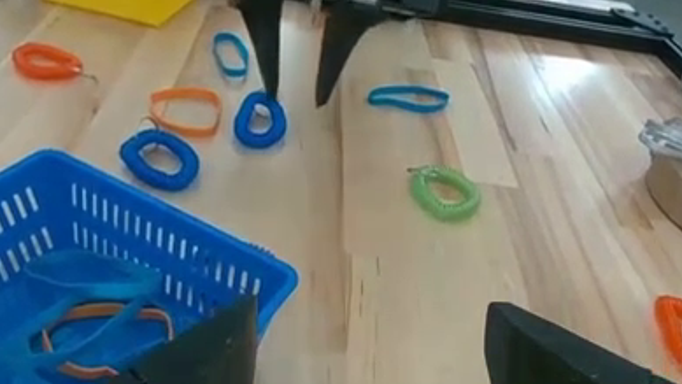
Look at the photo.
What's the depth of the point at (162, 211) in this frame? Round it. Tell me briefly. Somewhere near 27 cm.
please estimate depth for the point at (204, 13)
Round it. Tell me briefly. Approximately 59 cm.
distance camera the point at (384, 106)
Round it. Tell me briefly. 50 cm.
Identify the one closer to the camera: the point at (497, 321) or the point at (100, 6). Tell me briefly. Should be the point at (497, 321).
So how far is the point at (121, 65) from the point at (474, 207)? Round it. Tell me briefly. Just about 31 cm.
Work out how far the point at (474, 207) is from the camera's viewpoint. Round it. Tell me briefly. About 39 cm.
